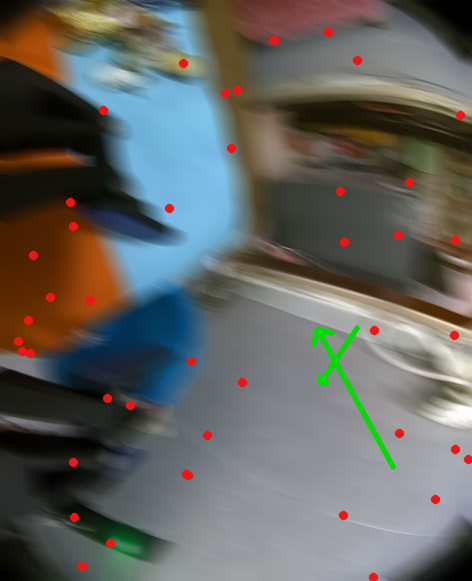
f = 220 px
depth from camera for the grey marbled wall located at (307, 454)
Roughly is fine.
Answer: 0.43 metres
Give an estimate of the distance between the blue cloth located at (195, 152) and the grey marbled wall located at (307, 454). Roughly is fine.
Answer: 0.65 metres
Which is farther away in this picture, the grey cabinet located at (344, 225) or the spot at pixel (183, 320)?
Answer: the grey cabinet located at (344, 225)
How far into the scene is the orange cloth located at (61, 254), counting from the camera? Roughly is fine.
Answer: 0.11 metres
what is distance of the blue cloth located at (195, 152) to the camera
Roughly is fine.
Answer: 0.17 metres
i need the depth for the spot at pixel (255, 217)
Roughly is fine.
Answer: 0.27 metres
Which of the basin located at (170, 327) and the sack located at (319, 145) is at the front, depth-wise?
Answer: the basin
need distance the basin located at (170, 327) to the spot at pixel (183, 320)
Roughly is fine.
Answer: 0.05 metres
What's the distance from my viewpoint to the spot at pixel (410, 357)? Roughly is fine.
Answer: 0.57 metres
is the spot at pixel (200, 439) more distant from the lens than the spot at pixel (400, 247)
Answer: nope
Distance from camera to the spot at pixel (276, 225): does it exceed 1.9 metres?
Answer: nope
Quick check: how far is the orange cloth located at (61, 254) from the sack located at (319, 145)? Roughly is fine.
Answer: 1.59 metres
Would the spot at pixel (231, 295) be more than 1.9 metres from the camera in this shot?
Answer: nope
